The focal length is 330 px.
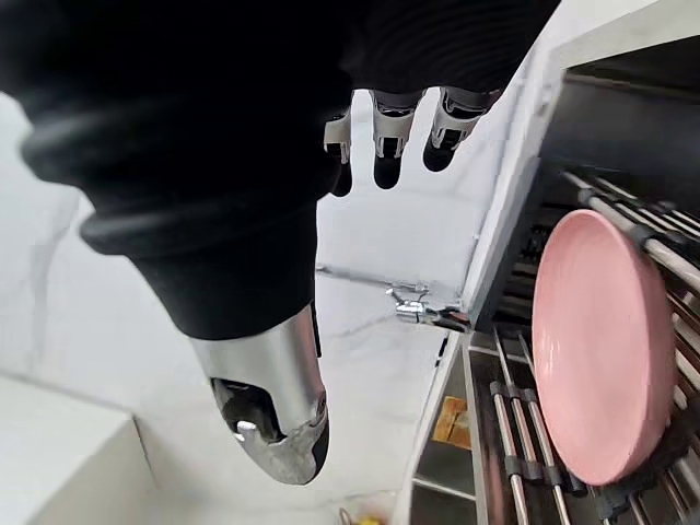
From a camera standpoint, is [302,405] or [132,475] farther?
[132,475]

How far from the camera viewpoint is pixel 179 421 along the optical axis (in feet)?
2.657

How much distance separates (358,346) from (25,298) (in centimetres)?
76.5

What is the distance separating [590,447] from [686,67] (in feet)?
0.815

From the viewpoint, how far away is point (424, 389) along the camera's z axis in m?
0.655

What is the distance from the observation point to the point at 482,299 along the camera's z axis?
402 mm

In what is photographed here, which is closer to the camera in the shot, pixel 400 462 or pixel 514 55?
pixel 514 55

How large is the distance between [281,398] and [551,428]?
0.298 metres

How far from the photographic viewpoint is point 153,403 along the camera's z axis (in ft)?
2.634

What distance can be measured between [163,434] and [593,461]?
0.930 meters

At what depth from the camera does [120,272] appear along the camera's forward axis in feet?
2.120

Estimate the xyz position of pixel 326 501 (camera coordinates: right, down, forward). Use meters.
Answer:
(-0.036, 0.565, 0.829)

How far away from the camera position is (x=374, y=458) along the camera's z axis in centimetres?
78.8

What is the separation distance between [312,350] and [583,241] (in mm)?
247

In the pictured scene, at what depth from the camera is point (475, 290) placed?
1.653 feet

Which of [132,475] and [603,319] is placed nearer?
[603,319]

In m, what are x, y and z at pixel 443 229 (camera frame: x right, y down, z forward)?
(0.159, -0.073, 0.513)

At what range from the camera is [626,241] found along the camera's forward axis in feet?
0.571

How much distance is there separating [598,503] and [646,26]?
0.288m

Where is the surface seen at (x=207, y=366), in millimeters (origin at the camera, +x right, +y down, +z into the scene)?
(-28, 19, 69)

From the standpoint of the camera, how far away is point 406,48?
0.200 feet

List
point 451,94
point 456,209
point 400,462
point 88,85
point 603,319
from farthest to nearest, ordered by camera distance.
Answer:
point 400,462 → point 456,209 → point 603,319 → point 451,94 → point 88,85

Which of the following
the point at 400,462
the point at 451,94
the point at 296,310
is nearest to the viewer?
the point at 296,310
